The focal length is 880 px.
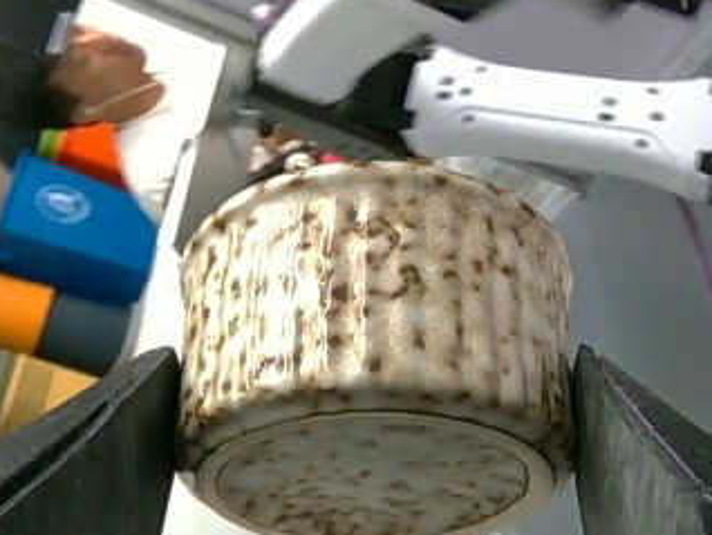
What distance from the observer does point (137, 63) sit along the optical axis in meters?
1.663

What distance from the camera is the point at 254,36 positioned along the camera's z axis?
2.671 ft

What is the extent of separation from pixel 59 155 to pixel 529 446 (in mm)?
2933

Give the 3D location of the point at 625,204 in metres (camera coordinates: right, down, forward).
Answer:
(0.260, -0.060, 0.832)

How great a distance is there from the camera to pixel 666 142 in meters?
0.509

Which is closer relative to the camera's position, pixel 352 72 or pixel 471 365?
pixel 471 365

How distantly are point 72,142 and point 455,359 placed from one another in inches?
113.49

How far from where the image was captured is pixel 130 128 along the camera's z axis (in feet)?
5.691

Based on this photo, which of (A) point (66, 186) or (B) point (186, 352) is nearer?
(B) point (186, 352)

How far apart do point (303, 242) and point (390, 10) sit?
306 millimetres

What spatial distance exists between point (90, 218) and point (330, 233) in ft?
9.100

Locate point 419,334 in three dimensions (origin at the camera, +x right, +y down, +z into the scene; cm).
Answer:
(0.9, 0.9, 12.2)

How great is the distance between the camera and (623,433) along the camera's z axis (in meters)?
0.107

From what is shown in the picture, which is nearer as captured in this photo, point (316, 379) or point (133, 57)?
point (316, 379)

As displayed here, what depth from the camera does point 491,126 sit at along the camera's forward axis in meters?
0.542

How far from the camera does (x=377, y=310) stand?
124mm

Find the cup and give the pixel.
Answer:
[375, 345]

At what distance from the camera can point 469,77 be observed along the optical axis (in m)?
0.554
